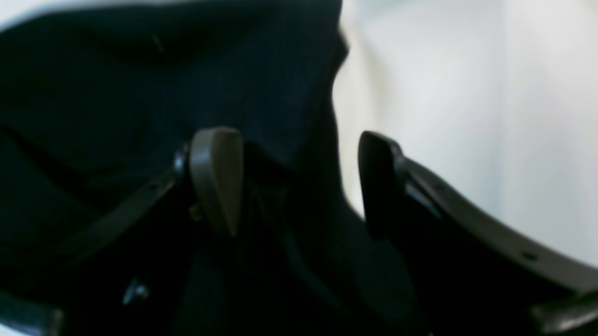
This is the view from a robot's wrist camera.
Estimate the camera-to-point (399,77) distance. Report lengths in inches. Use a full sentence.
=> Measured from the camera, point (399,77) is 6.8 inches away.
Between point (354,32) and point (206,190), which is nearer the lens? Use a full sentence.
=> Looking at point (206,190) and point (354,32), what sits nearer the lens is point (206,190).
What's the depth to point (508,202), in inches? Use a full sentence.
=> Point (508,202) appears at a camera distance of 6.6 inches.
